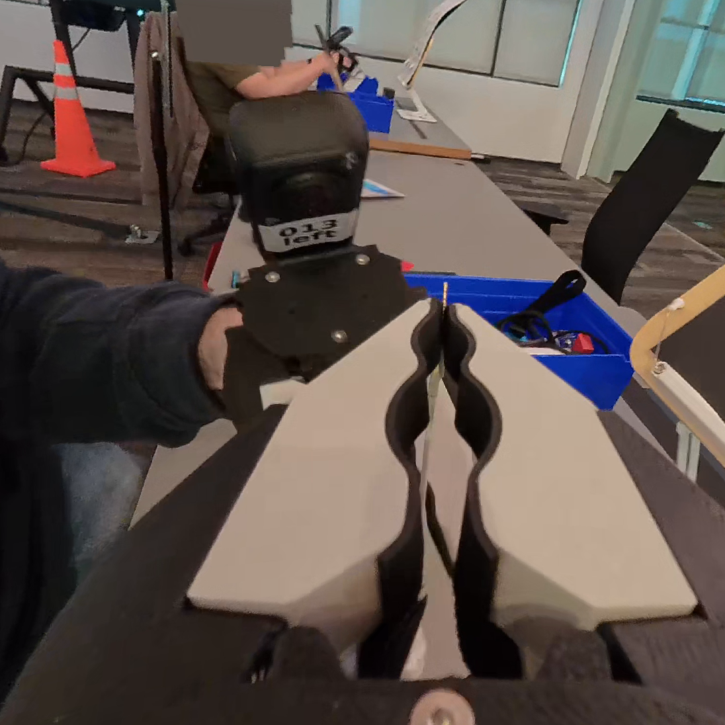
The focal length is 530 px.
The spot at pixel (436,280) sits 74 centimeters from the camera.
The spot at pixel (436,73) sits 486 centimeters from the camera.
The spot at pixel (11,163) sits 367 centimeters from the camera.
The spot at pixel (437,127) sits 237 centimeters from the camera.
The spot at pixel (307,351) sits 22 centimeters from the camera.
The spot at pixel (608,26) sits 449 centimeters from the camera.
